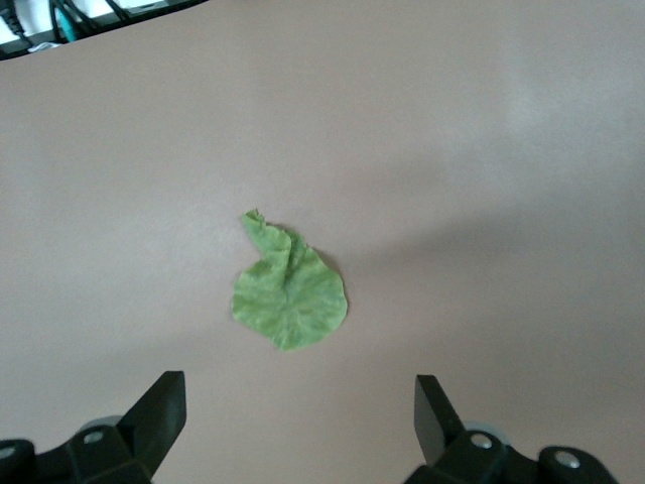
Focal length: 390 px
What's the camera's distance to pixel [269, 295]?
15.5 in.
Depth to pixel [237, 414], please.
16.4 in.
Estimate depth: pixel [259, 99].
15.1 in.
Tell me how far into the scene pixel [62, 411] sits, measured from the camera.
16.4 in.
